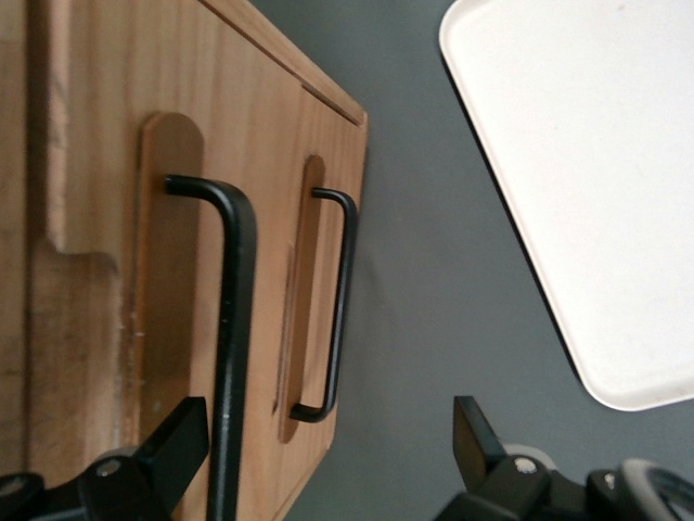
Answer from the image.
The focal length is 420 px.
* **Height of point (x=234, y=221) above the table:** 11.5 inches
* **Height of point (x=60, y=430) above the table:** 12.7 inches
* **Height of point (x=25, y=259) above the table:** 13.1 inches
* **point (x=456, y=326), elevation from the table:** 0.0 inches
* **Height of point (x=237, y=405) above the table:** 11.5 inches
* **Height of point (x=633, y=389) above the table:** 0.0 inches
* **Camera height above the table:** 16.1 inches
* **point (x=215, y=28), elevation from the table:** 10.3 inches
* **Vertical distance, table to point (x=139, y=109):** 11.9 inches
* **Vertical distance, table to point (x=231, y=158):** 9.7 inches
